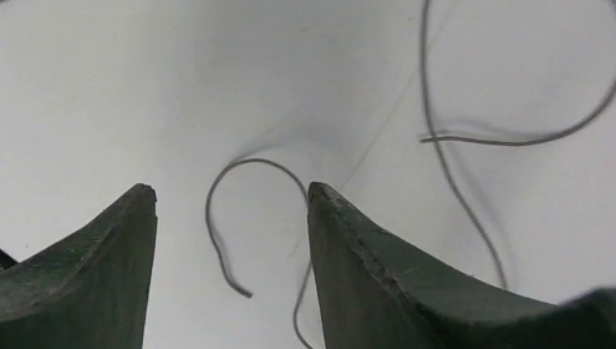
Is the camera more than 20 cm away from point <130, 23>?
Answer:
Yep
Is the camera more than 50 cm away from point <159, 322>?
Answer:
Nope
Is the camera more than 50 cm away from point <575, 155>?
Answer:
Nope
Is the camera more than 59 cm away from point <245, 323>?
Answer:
Nope
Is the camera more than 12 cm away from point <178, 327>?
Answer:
Yep
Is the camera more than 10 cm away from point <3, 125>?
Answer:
Yep
